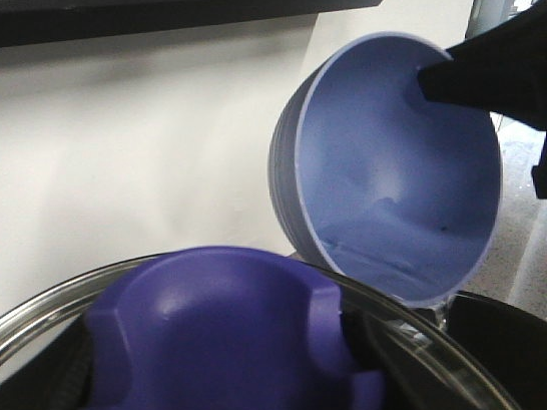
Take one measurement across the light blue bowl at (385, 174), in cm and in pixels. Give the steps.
True span ≈ 14.7 cm
Edges: (282, 114), (497, 208)
Span in pixels = √((497 − 282)² + (208 − 114)²) = 235 px
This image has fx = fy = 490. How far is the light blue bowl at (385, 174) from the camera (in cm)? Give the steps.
Depth = focal length × true span / span in pixels = 490 × 14.7 / 235 = 30.7 cm
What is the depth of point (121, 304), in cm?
9.9
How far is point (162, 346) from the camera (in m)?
0.100
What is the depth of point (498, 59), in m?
0.283
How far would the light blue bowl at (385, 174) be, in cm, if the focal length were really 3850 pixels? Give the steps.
Depth = focal length × true span / span in pixels = 3850 × 14.7 / 235 = 240.8 cm
